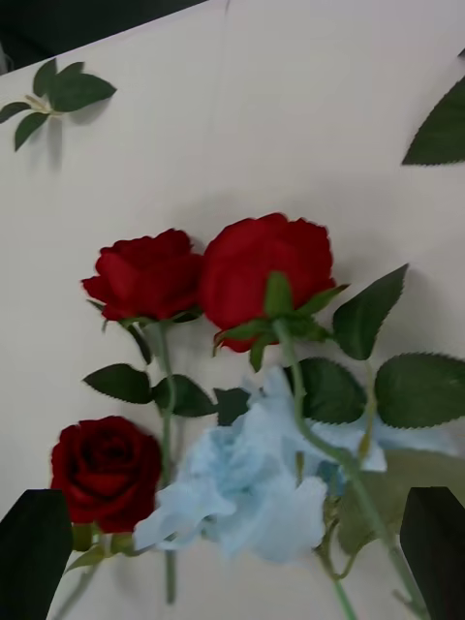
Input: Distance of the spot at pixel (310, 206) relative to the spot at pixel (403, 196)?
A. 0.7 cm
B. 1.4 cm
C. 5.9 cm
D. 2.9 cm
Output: C
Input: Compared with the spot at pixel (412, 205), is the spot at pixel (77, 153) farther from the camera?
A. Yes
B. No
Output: A
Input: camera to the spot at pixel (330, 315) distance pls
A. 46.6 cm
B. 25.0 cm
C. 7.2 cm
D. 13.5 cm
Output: B
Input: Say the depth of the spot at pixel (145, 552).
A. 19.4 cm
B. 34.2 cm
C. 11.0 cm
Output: B
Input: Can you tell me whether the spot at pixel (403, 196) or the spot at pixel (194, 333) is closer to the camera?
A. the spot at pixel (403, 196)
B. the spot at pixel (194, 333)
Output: A
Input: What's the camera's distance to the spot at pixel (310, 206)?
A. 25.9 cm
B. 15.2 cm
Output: A
